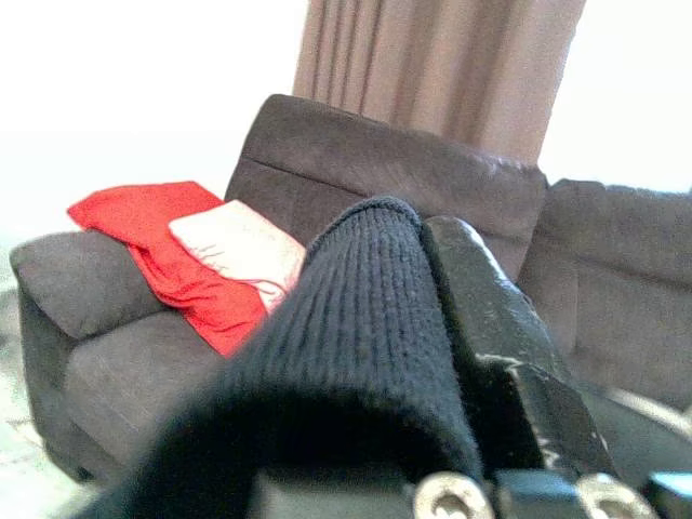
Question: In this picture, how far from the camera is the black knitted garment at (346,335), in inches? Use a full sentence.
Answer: The black knitted garment at (346,335) appears at a camera distance of 3.0 inches.

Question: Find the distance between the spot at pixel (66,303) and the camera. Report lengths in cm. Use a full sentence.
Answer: The depth of the spot at pixel (66,303) is 85.4 centimeters.

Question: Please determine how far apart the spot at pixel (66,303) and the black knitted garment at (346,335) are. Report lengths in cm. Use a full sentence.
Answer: Measured point to point, the spot at pixel (66,303) and the black knitted garment at (346,335) are 95.6 centimeters apart.

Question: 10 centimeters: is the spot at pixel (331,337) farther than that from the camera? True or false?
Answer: False.

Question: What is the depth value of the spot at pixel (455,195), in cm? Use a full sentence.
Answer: In this image, the depth of the spot at pixel (455,195) is roughly 105.8 centimeters.

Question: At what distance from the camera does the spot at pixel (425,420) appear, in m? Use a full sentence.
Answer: The spot at pixel (425,420) lies at roughly 0.067 meters from the camera.

